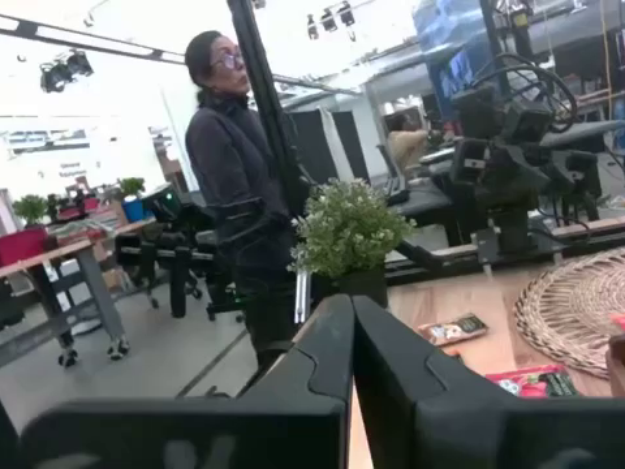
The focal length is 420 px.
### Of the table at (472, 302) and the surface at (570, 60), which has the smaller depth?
the table at (472, 302)

